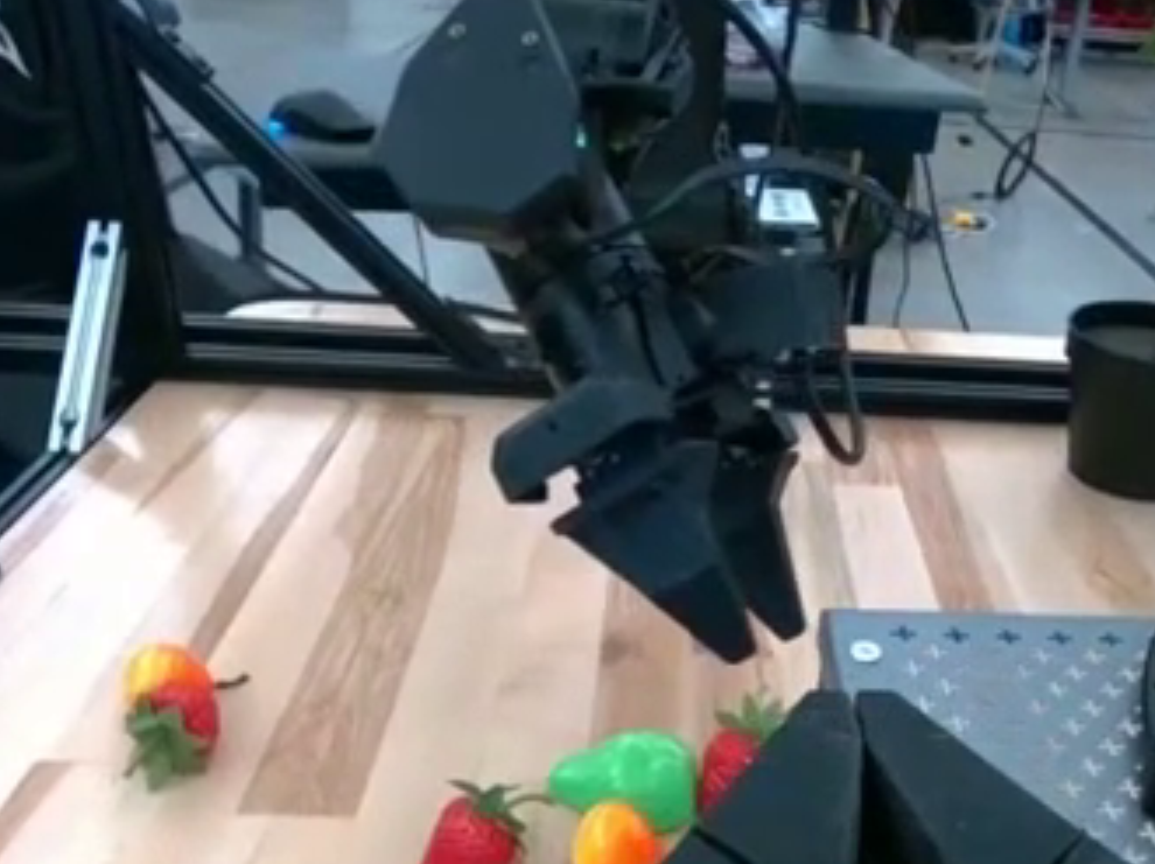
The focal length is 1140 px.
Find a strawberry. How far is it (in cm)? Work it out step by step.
Location: (470, 858)
Opposite edges: (435, 823), (517, 855)
Apparent size = √((517 - 435)² + (855 - 823)²) = 88 px
Physical size ≈ 3.1 cm
Depth = focal length × physical size / apparent size = 1140 × 3.1 / 88 = 40.2 cm
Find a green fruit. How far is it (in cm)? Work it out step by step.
Location: (642, 767)
Opposite edges: (569, 758), (695, 791)
Apparent size = √((695 - 569)² + (791 - 758)²) = 130 px
Physical size ≈ 5.4 cm
Depth = focal length × physical size / apparent size = 1140 × 5.4 / 130 = 47.4 cm
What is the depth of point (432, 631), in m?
0.550
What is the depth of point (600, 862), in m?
0.410
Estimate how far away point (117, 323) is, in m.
0.742
